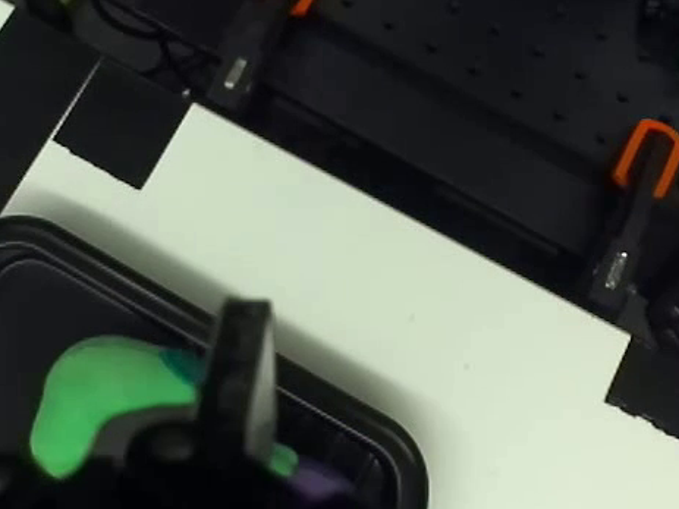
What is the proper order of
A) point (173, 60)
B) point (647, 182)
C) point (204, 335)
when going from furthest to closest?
point (173, 60) → point (647, 182) → point (204, 335)

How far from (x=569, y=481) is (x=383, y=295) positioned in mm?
124

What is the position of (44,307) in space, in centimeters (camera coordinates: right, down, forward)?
(-13.8, 2.4, 50.6)

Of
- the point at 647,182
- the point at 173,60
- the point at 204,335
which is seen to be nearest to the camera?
the point at 204,335

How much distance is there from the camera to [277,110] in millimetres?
586

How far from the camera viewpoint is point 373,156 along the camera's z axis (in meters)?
0.589

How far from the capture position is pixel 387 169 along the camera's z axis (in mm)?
590

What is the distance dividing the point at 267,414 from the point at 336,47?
0.448m

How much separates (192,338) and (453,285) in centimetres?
12.8

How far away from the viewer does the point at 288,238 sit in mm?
522

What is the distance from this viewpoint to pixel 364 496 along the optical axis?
48.9 cm

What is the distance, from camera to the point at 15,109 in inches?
20.56

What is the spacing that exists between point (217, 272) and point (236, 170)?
5.0 cm

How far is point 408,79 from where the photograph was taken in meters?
0.573

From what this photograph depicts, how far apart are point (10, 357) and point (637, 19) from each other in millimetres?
368

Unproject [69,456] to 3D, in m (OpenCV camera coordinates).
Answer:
(-0.107, 0.080, 0.433)

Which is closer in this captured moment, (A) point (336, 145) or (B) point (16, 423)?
(B) point (16, 423)

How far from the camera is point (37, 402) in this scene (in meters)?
0.503

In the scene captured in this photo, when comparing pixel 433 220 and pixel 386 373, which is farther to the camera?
pixel 433 220

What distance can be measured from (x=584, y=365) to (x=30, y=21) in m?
0.319

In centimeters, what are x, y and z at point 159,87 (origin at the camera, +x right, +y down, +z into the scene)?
(-8.9, -8.3, 52.9)

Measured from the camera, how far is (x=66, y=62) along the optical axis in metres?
0.526
